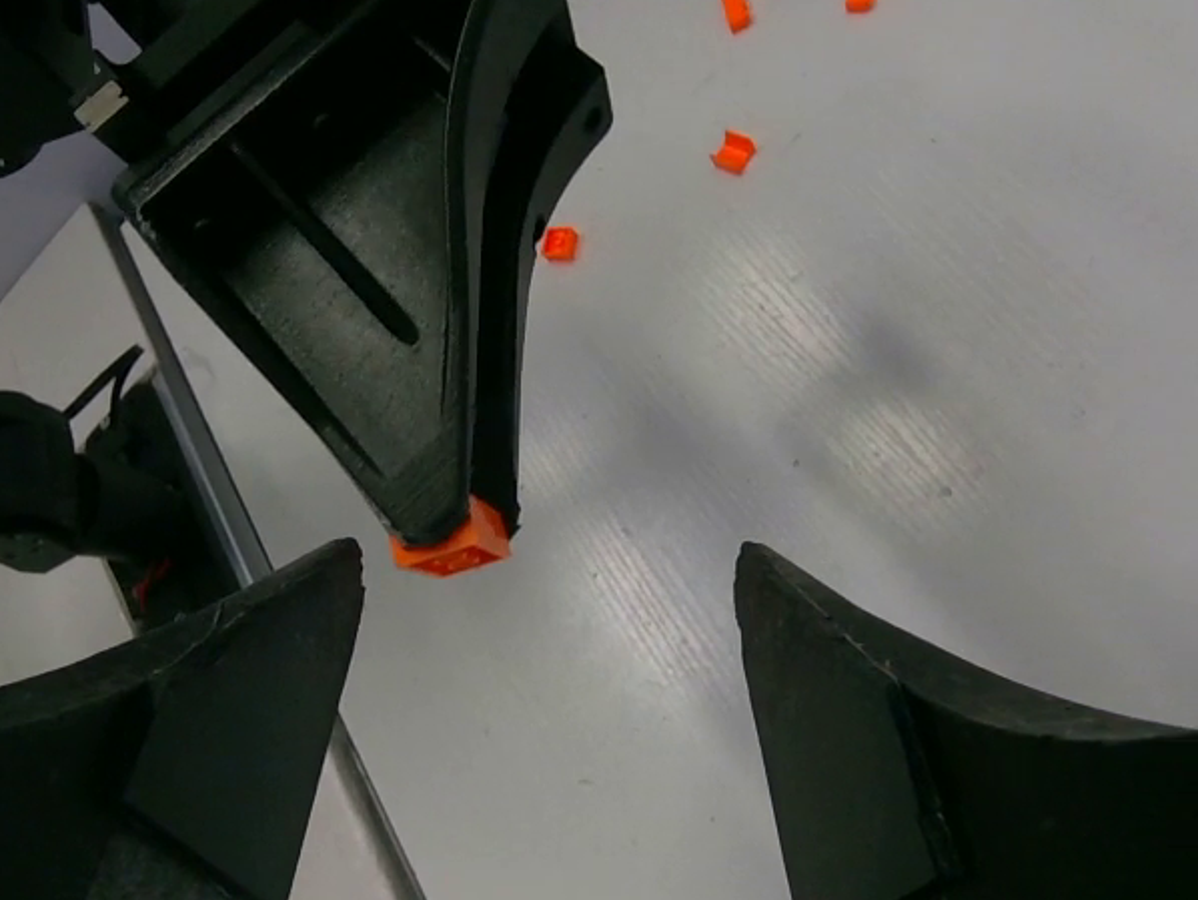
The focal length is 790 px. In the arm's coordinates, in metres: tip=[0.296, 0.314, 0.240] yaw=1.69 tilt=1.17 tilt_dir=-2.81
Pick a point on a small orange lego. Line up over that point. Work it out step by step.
Small orange lego: at (479, 542)
Where the gripper would land: (788, 616)
Offset right in the picture ≈ -0.007 m
Offset up in the picture ≈ 0.003 m
Picture right, in the arm's axes = (cos(yaw), sin(yaw)) = (cos(1.69), sin(1.69)) = (-0.119, 0.993)
Picture up, in the arm's axes = (-sin(yaw), cos(yaw)) = (-0.993, -0.119)
Move = offset right × picture right + offset up × picture up = -0.007 × (-0.119, 0.993) + 0.003 × (-0.993, -0.119) = (-0.002, -0.007) m
New position = tip + move = (0.296, 0.314) + (-0.002, -0.007) = (0.294, 0.307) m
Distance to move = √((-0.002)² + (-0.007)²) = 0.007 m
Lined up already (within 0.02 m)? 0.007 < 0.02, so yes
